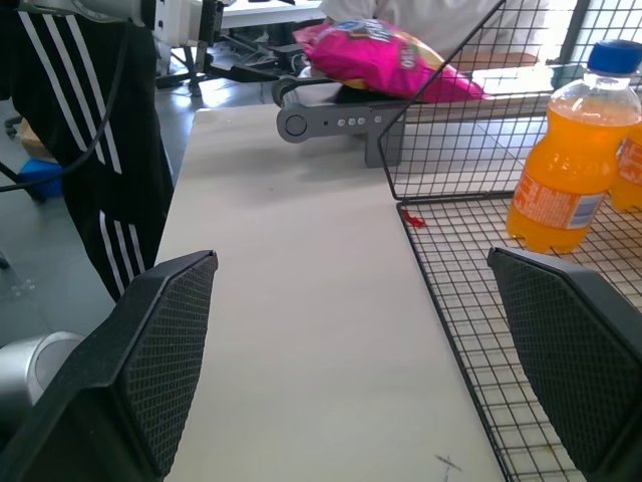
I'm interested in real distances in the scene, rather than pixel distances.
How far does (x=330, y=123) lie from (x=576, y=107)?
225 mm

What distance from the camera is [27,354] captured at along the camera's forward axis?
0.338m

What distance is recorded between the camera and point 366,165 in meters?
0.458

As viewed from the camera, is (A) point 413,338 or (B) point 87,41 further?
(B) point 87,41

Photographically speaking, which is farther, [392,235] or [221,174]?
[221,174]

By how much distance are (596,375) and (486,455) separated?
7.11 inches

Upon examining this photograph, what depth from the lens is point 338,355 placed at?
0.262m

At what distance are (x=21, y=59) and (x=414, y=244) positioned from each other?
0.698 metres

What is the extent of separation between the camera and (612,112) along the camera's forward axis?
255 mm

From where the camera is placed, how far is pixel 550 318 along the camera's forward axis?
0.249ft

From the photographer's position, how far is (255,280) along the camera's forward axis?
31.9 cm

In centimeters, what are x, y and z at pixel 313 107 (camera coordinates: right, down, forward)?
(-0.3, -13.6, 41.0)

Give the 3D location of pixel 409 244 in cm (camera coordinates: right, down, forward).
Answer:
(8.2, 0.5, 35.1)

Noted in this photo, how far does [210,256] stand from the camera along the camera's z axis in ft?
0.310

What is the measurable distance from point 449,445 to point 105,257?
2.907 feet

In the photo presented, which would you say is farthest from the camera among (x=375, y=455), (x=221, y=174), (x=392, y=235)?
(x=221, y=174)

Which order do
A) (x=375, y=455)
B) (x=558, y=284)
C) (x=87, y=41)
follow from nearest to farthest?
(x=558, y=284) → (x=375, y=455) → (x=87, y=41)

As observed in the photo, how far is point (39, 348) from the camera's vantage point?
34.5 cm

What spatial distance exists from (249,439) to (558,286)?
19.8cm

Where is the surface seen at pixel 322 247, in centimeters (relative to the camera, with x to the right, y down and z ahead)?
(0.5, 0.7, 35.0)

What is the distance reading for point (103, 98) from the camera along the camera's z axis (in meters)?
0.679

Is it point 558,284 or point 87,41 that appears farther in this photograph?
point 87,41

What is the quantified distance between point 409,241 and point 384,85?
6.70 inches
